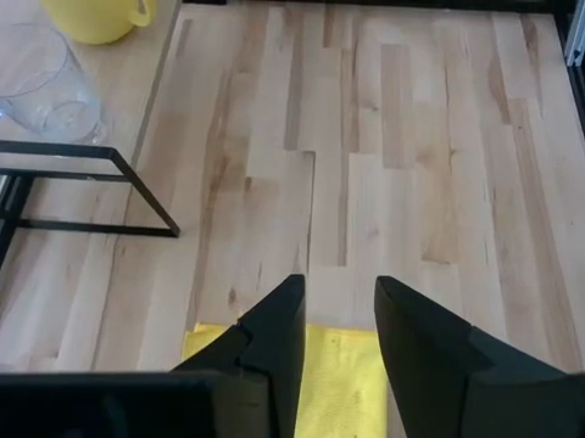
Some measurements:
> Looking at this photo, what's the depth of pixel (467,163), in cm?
51.9
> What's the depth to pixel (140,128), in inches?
14.4
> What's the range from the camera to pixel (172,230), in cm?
47.9
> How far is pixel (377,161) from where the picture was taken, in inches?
20.6
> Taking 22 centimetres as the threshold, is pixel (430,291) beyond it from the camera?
Yes.
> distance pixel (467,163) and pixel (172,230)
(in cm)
39.0
